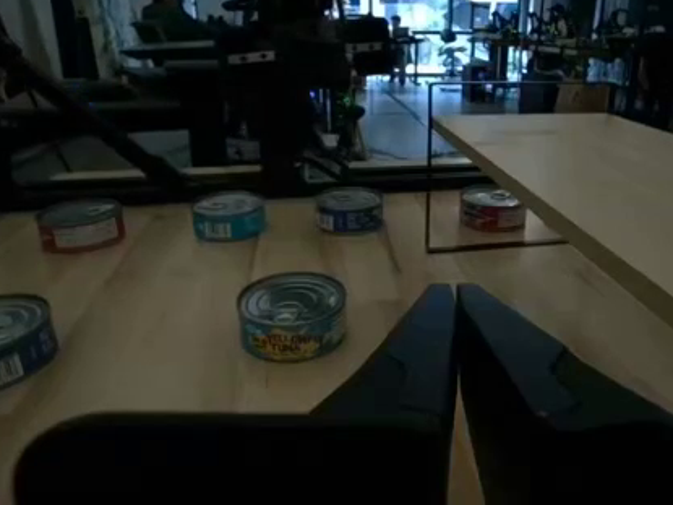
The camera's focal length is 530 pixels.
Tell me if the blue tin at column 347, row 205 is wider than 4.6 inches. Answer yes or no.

No

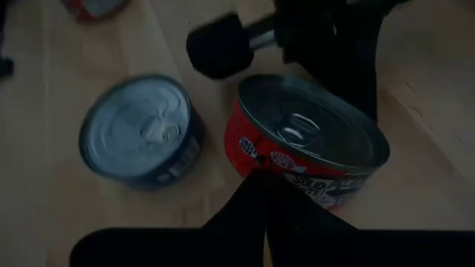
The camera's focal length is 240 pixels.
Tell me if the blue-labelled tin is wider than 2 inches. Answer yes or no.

Yes

